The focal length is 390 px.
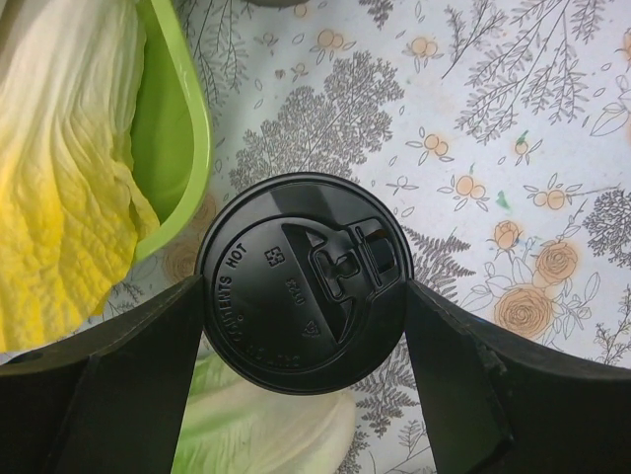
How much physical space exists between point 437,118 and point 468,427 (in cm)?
20.9

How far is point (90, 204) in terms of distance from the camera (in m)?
0.18

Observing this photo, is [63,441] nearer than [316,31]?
Yes

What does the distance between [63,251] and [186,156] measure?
0.384 ft

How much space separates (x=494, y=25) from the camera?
0.791 feet

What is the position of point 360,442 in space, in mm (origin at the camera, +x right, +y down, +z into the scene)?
(40, 152, 289)

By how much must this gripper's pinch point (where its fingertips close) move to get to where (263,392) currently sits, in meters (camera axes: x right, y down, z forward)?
(-0.023, 0.064, 0.060)

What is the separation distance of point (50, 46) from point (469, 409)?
0.724 feet

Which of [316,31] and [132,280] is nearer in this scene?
[316,31]

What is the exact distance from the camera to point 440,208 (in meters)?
0.26

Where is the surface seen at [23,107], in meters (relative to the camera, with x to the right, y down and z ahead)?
(-0.128, -0.060, 0.171)

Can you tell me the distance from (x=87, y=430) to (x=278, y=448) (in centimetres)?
15.4

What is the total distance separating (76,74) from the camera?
184 millimetres

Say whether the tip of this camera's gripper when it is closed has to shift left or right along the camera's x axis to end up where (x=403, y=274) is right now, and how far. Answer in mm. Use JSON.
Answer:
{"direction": "right", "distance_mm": 38}

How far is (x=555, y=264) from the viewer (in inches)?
10.27

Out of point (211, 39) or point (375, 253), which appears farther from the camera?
point (211, 39)

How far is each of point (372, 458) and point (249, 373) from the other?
0.639 feet

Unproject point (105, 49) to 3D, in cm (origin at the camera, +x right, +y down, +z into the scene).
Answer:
(-10.3, -9.7, 19.4)

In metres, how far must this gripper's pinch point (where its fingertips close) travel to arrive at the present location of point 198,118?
0.10

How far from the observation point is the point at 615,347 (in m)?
0.27

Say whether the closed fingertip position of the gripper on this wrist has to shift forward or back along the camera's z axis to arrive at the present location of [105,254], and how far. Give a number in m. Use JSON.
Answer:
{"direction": "forward", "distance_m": 0.027}

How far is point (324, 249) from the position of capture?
0.15 meters

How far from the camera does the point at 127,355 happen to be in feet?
0.28

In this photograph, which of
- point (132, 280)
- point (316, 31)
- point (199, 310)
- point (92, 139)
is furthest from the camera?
point (132, 280)

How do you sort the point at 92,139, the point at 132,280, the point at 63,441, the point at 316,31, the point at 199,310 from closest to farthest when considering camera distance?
the point at 63,441 → the point at 199,310 → the point at 92,139 → the point at 316,31 → the point at 132,280

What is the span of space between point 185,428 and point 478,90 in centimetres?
27.1

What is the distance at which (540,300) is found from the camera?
265mm
